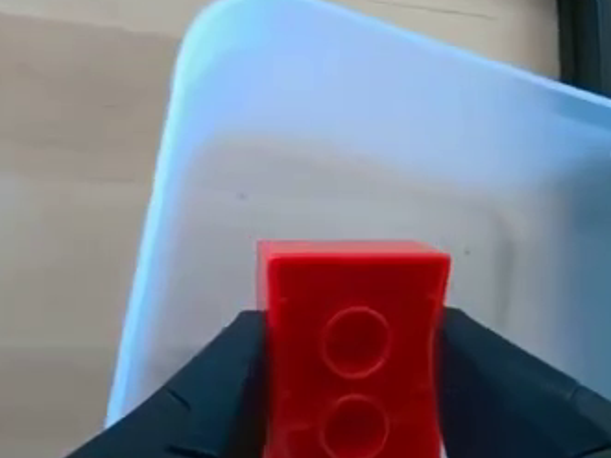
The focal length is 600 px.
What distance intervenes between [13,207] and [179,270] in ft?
0.15

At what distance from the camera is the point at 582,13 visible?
20.4 cm

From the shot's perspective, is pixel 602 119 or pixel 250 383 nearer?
pixel 250 383

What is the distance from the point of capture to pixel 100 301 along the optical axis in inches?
6.40

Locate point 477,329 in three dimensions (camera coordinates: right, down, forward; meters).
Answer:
(0.028, 0.016, 0.097)

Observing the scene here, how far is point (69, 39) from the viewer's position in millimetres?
171

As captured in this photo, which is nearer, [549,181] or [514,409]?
[514,409]

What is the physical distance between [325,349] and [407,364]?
1.4cm

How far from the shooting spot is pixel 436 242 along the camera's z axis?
0.19 m

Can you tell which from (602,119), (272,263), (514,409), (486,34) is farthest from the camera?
(486,34)

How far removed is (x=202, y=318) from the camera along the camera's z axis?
16.8cm

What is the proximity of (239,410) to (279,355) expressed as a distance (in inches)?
0.96

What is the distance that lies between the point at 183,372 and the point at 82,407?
0.09 metres

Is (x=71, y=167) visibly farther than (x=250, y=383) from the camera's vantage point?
Yes

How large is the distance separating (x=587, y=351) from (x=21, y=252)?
0.17m

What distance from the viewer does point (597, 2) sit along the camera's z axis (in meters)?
0.20

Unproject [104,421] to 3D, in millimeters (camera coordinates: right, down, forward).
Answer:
(-53, 51, 158)

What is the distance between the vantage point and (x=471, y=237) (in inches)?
7.57

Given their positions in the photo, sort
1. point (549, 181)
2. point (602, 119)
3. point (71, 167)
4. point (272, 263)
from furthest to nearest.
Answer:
point (549, 181)
point (71, 167)
point (602, 119)
point (272, 263)

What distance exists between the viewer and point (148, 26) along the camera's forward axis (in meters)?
0.18

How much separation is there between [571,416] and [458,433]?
0.085ft

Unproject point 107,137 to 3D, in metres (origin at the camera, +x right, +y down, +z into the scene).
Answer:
(-0.055, -0.026, 0.170)

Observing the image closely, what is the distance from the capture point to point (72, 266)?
0.16 m
